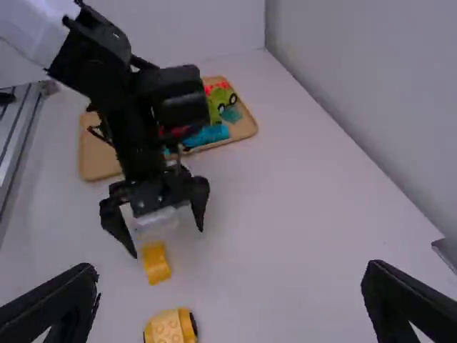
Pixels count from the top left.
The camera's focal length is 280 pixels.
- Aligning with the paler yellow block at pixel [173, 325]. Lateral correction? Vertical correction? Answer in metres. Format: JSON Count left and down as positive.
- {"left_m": 0.07, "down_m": 0.23}
